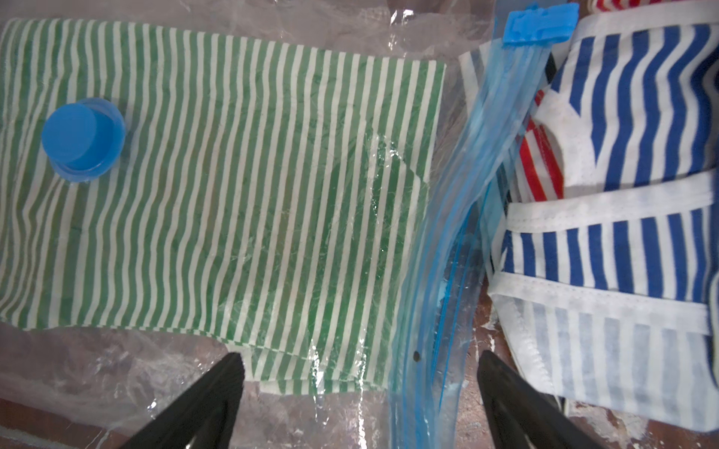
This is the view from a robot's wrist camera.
how far away is the spot at pixel (x=445, y=123) from the camera in this shot
about 166 millimeters
In this picture, how far from the camera is the green-striped garment at (x=234, y=186)?
about 169 millimeters
Who's farther from the camera here, the valve cap at (x=81, y=140) or the spot at pixel (x=517, y=45)?
the valve cap at (x=81, y=140)
How far is the spot at pixel (x=328, y=82) from me, looking through this camera?
about 171 millimeters
What distance separates the spot at pixel (x=103, y=32) from the camera?
about 179 millimeters
How far away does the spot at pixel (x=393, y=369) sit from the point where this was shot?
about 155 millimeters
